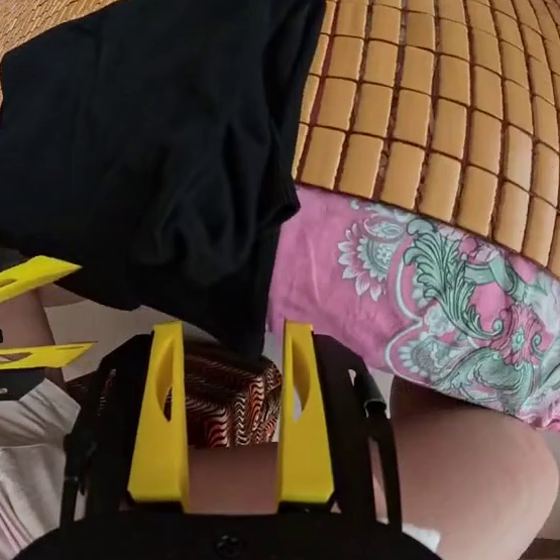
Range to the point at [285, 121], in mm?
159 millimetres

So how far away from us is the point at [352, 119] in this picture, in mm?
155 millimetres

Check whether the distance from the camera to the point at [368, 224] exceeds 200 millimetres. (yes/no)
No

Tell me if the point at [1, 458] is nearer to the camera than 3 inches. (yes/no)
No

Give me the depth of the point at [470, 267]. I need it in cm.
14.4 centimetres

